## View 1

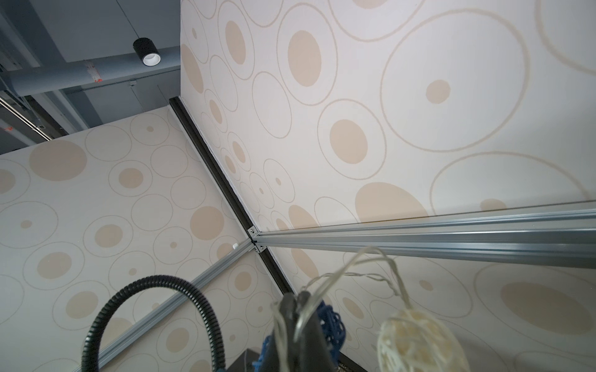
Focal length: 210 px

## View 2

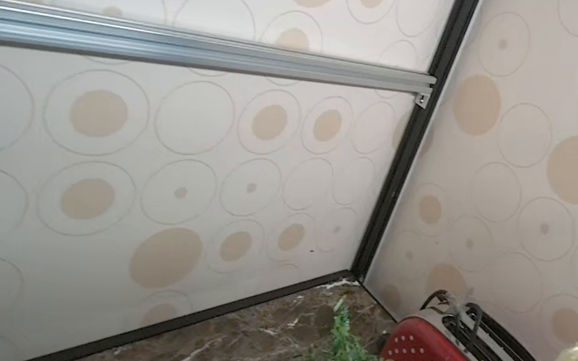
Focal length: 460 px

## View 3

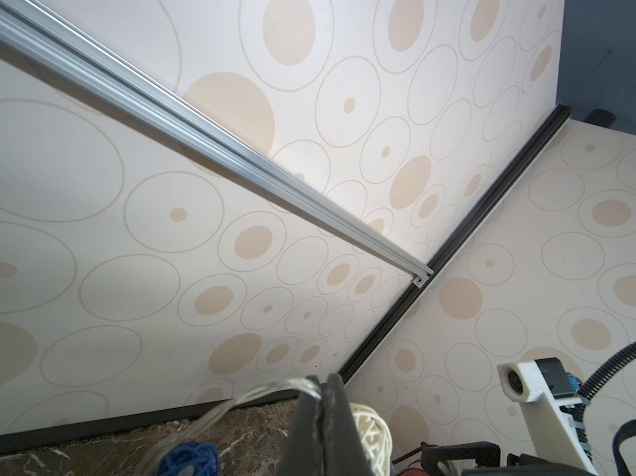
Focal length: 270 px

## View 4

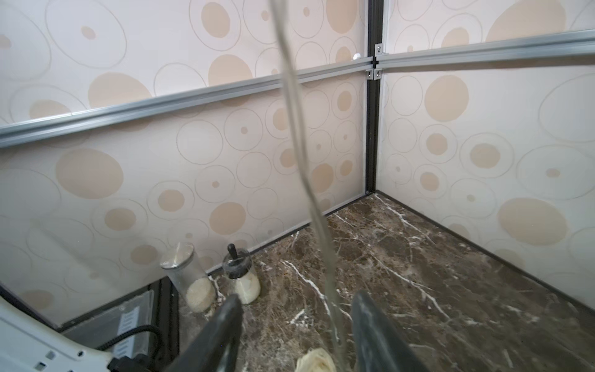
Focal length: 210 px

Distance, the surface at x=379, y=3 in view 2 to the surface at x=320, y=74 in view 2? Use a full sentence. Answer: The vector from the surface at x=379, y=3 in view 2 to the surface at x=320, y=74 in view 2 has a length of 15.2 centimeters.
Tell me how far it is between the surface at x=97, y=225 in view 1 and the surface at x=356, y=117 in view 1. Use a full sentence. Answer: A string stretched from the surface at x=97, y=225 in view 1 to the surface at x=356, y=117 in view 1 would measure 70.7 centimeters.
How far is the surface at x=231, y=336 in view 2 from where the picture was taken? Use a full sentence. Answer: The z-distance from the camera to the surface at x=231, y=336 in view 2 is 79.3 centimeters.
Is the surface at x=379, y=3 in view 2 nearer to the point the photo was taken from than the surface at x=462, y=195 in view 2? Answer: Yes
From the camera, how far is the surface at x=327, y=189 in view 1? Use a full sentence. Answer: The range from the camera to the surface at x=327, y=189 in view 1 is 35.5 centimeters.
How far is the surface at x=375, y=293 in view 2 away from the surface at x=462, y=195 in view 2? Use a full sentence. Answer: The vector from the surface at x=375, y=293 in view 2 to the surface at x=462, y=195 in view 2 has a length of 33.2 centimeters.
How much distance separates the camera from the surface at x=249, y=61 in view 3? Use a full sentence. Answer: Looking through the camera, the surface at x=249, y=61 in view 3 is about 26.5 centimeters away.
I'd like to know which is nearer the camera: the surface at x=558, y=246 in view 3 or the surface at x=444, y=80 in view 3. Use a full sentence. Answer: Of the surface at x=558, y=246 in view 3 and the surface at x=444, y=80 in view 3, the lower depth value goes to the surface at x=444, y=80 in view 3.
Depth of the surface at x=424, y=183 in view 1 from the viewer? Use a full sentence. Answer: The distance between the lens and the surface at x=424, y=183 in view 1 is 22.7 centimeters.
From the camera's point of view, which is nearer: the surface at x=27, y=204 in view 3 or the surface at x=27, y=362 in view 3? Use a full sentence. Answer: Out of the surface at x=27, y=204 in view 3 and the surface at x=27, y=362 in view 3, closest to the camera is the surface at x=27, y=204 in view 3.
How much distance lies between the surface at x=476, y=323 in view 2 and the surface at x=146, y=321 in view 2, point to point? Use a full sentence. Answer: The distance of the surface at x=476, y=323 in view 2 from the surface at x=146, y=321 in view 2 is about 52.3 centimeters.
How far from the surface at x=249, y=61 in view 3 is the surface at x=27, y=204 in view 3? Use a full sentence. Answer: The distance of the surface at x=27, y=204 in view 3 from the surface at x=249, y=61 in view 3 is about 23.6 centimeters.
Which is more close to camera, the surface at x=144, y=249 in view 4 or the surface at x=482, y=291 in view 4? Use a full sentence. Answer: Of the surface at x=144, y=249 in view 4 and the surface at x=482, y=291 in view 4, the camera is closer to the surface at x=482, y=291 in view 4.
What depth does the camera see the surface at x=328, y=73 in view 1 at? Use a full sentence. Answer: The range from the camera to the surface at x=328, y=73 in view 1 is 24.8 centimeters.
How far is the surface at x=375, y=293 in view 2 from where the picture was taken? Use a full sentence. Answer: In camera coordinates, the surface at x=375, y=293 in view 2 has a depth of 104.6 centimeters.
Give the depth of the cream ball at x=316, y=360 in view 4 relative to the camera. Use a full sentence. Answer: Relative to the camera, the cream ball at x=316, y=360 in view 4 sits at a depth of 38.1 centimeters.
